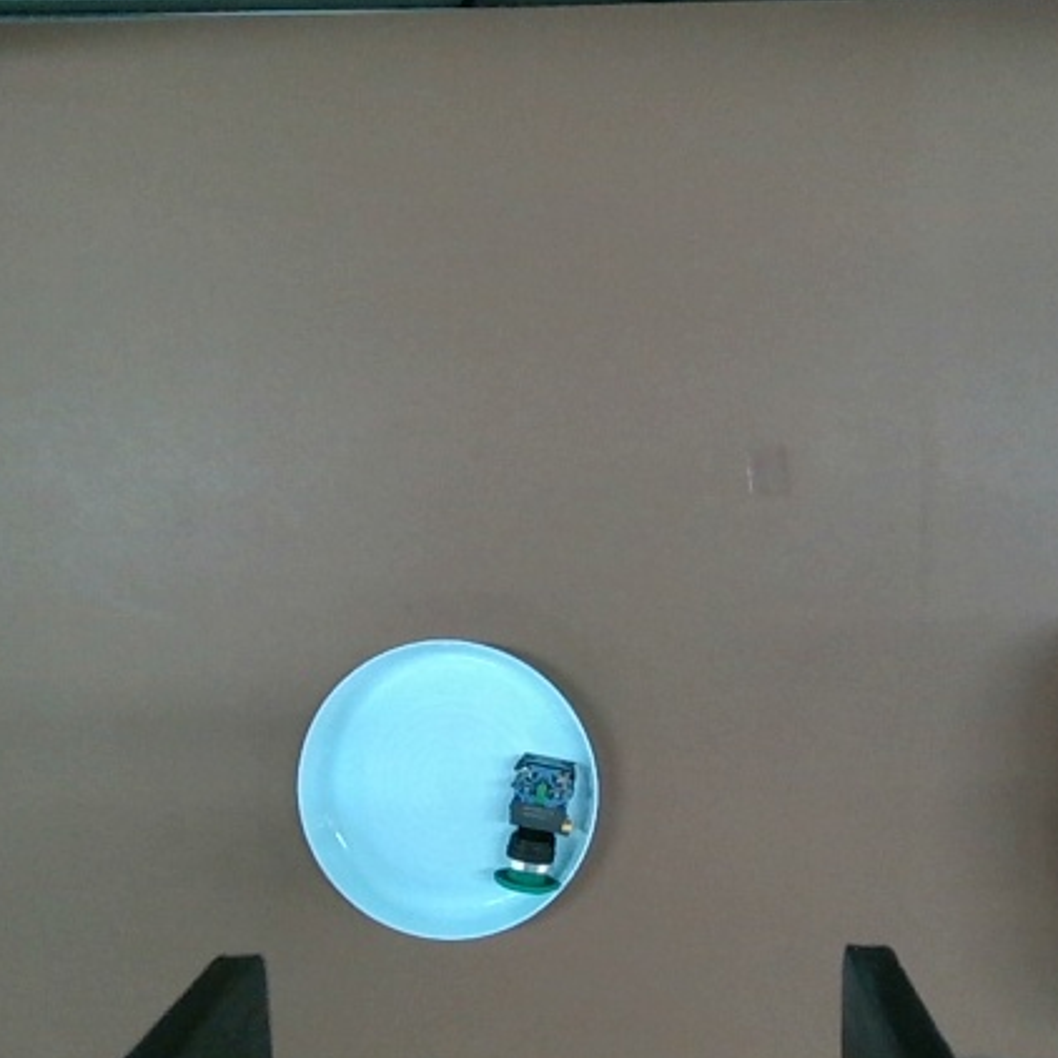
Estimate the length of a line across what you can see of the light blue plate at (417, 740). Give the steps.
Physical size: about 18.4 cm
Opposite edges: (448, 640), (448, 938)
Size in the image = 938 - 640 = 298 px
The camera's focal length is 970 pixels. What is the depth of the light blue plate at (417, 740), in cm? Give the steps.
Depth = focal length * physical size / size in the image = 970 * 18.4 / 298 = 59.9 cm
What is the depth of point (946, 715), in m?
0.588
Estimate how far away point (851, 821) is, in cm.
59.4
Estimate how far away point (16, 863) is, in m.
0.624
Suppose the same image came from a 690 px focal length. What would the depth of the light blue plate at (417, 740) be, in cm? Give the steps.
Depth = focal length * physical size / size in the image = 690 * 18.4 / 298 = 42.6 cm
